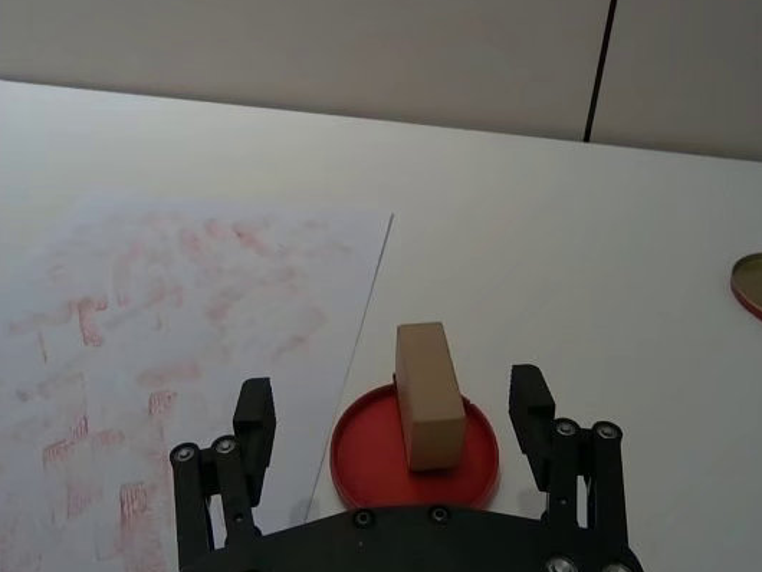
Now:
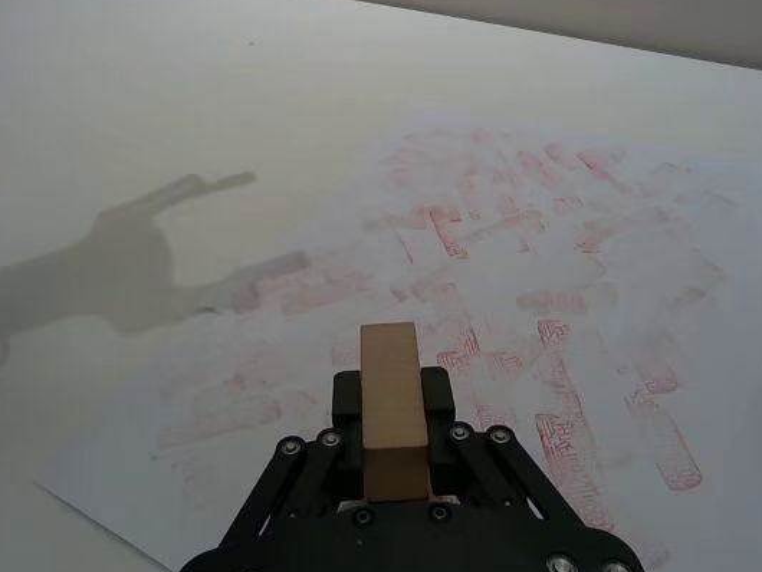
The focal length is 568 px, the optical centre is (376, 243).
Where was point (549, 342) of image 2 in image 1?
[156, 412]
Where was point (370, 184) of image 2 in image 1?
[26, 286]
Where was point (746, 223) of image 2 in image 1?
[356, 267]
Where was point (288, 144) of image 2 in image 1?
out of view
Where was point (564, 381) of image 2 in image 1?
[158, 447]
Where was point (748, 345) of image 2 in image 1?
[326, 378]
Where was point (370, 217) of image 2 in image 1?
[16, 320]
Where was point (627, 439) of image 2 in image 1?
hidden
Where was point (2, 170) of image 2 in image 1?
out of view
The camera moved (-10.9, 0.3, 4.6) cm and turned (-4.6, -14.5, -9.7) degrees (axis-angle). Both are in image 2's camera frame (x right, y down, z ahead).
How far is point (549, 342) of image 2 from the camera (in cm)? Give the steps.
Same point in image 1: (156, 412)
Lens distortion: small
Corrected for the turn = (156, 412) rotated by (4.6, 14.5, 9.7) degrees = (292, 330)
Shift in x = 292 - 549 = -257 px
Pixels from centre = 292 - 376 = -84 px
Depth = (focal length × move right - pixels from centre × move ahead) / shift = (568 × (-10.9) - (-84) × 4.6) / (-257) = (-6191.2 - (-386.4)) / (-257) = -5804.8 / (-257) = 22.6 cm
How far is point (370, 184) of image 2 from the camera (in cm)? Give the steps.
Same point in image 1: (26, 286)
Lens distortion: small
Corrected for the turn = (26, 286) rotated by (4.6, 14.5, 9.7) degrees = (202, 196)
Shift in x = 202 - 370 = -168 px
Pixels from centre = 202 - 376 = -174 px
Depth = (focal length × move right - pixels from centre × move ahead) / shift = (568 × (-10.9) - (-174) × 4.6) / (-168) = (-6191.2 - (-800.4)) / (-168) = -5390.8 / (-168) = 32.1 cm
